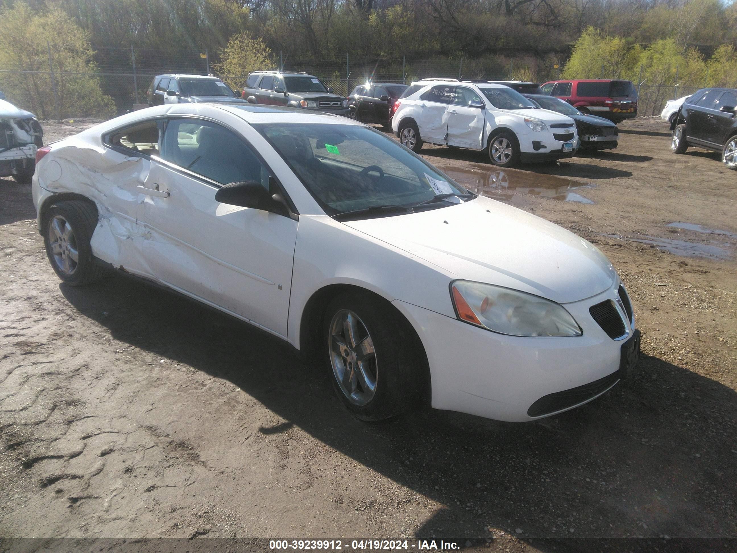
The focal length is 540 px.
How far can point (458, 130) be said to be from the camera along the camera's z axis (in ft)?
40.8

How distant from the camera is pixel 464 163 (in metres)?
12.3

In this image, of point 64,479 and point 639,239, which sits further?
point 639,239

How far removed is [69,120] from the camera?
2034 cm

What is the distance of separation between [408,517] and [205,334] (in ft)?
7.14

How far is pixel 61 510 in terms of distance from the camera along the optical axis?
7.48ft

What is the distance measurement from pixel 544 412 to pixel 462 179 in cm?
823

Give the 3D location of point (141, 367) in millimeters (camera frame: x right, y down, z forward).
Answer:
(-1445, 576, 3416)

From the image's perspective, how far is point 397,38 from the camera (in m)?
41.7

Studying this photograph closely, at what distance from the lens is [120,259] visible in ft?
13.0

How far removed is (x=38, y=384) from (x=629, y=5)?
6104 cm

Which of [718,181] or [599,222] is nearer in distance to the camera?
[599,222]

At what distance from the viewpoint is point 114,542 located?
212 cm

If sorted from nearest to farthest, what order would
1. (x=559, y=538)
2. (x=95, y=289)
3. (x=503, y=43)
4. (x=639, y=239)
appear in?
(x=559, y=538), (x=95, y=289), (x=639, y=239), (x=503, y=43)

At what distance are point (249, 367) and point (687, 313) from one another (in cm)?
352

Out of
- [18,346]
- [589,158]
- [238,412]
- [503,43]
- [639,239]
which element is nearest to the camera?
[238,412]

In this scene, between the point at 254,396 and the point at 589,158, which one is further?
the point at 589,158

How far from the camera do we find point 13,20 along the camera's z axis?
22.3 meters

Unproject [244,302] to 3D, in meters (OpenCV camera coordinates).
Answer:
(-0.76, 0.16, 3.27)

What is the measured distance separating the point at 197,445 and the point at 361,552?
1.05 meters

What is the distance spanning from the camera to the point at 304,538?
86.4 inches

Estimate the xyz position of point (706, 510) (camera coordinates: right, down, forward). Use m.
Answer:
(1.50, 1.03, 2.37)

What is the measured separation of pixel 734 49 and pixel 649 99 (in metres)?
19.8
